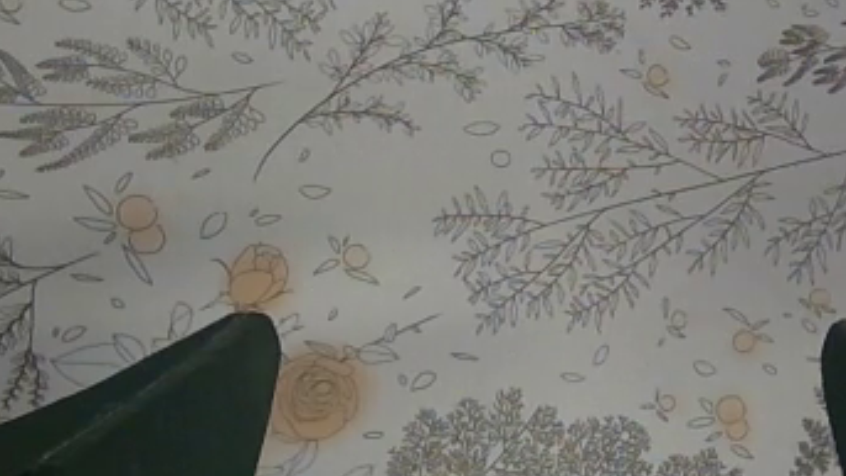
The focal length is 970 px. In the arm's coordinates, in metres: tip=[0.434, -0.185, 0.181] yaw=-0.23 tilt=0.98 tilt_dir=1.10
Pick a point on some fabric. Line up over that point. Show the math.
Fabric: at (566, 13)
Going straight down, the gripper lands at: (370, 309)
Gap right in the image ≈ 0.061 m
Gap up in the image ≈ 0.096 m
Image right, in the arm's axes = (cos(yaw), sin(yaw)) = (cos(-0.23), sin(-0.23)) = (0.974, -0.228)
Image up, in the arm's axes = (-sin(yaw), cos(yaw)) = (0.228, 0.974)
Move = gap right * image right + gap up * image up = 0.061 * (0.974, -0.228) + 0.096 * (0.228, 0.974) = (0.081, 0.080) m
New position = tip + move = (0.434, -0.185) + (0.081, 0.080) = (0.515, -0.105) m
Distance to move = sqrt(0.081^2 + 0.080^2) = 0.114 m
Lined up before moving (within 0.02 m)? 0.114 >= 0.02, so no
